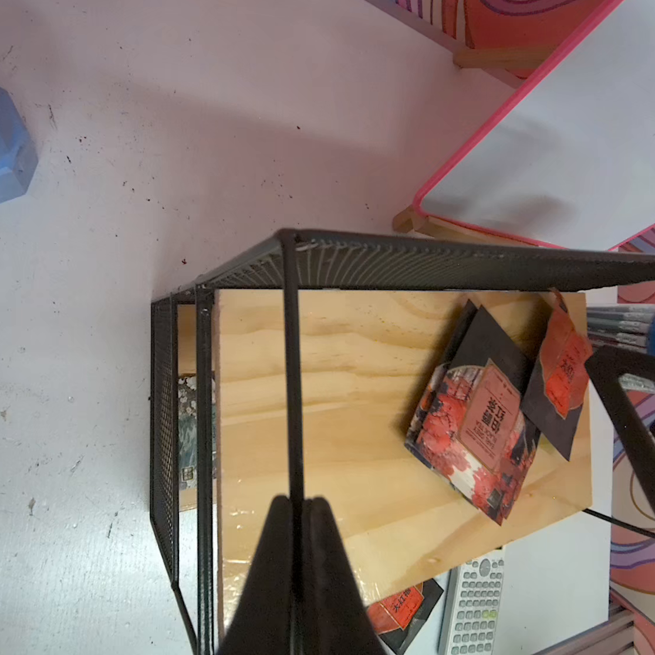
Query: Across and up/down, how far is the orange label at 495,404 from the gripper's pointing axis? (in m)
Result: 0.120 to the right, 0.072 down
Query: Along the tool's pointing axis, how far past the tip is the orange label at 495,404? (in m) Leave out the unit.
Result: 0.121
